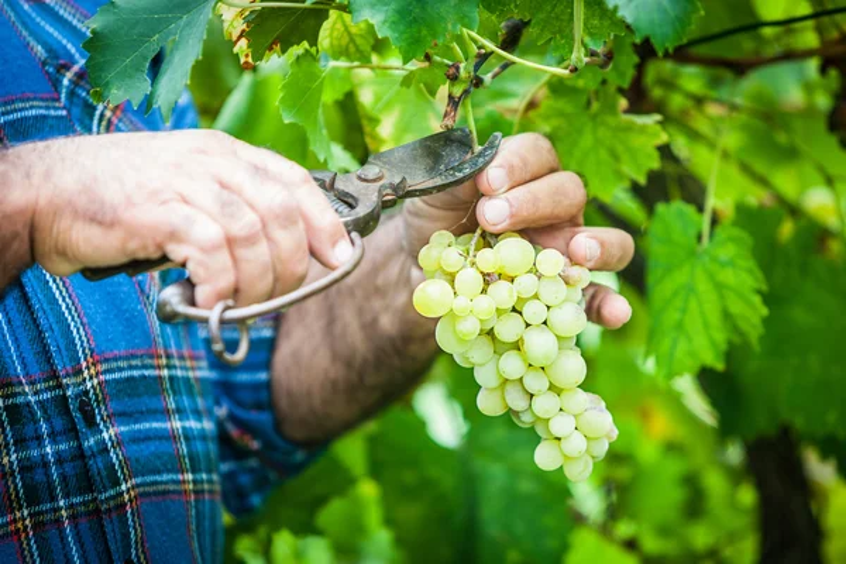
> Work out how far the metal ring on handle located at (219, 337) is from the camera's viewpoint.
59.3 cm.
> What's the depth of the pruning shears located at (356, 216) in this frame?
About 66.2 cm from the camera.
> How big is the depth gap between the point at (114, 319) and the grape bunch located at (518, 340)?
by 14.7 cm
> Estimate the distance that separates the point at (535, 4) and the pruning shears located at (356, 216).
Around 13.9 cm, point to point.
